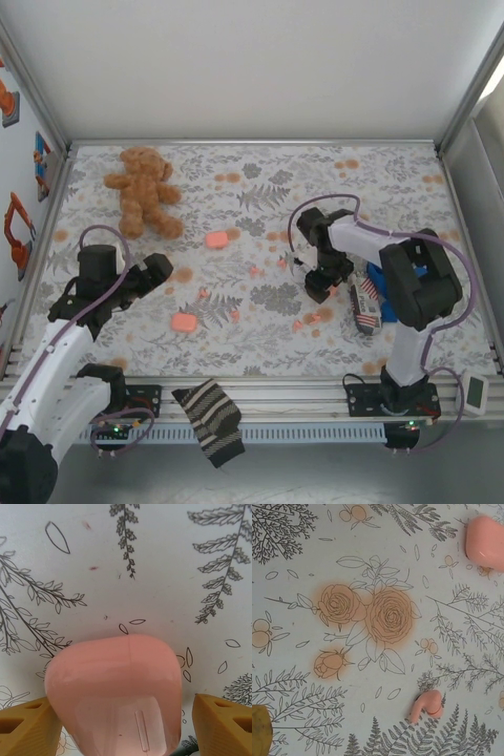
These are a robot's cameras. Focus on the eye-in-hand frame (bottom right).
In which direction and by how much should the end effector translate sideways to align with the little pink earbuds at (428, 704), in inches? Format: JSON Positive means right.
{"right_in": 0.5}

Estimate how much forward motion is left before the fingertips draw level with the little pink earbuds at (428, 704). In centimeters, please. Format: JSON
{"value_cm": 10.3}

